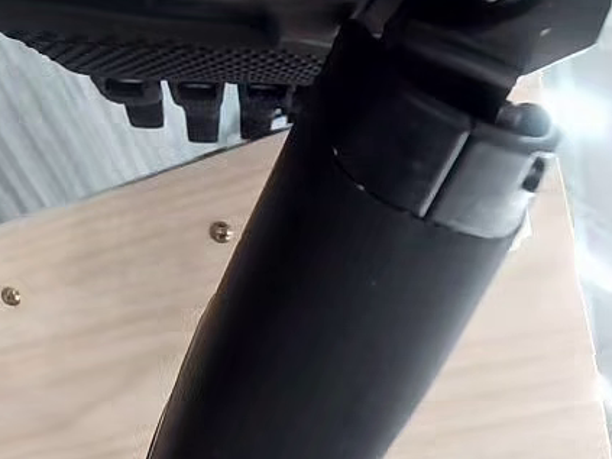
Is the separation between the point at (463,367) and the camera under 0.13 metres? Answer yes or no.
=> No.
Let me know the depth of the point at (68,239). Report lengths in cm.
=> Approx. 17.3 centimetres.
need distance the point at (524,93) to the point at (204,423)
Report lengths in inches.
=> Approx. 5.8 inches.
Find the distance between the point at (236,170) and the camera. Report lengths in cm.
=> Approx. 16.4 centimetres.
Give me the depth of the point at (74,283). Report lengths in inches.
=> Approx. 7.0 inches.
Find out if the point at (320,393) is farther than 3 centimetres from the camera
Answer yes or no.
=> Yes.
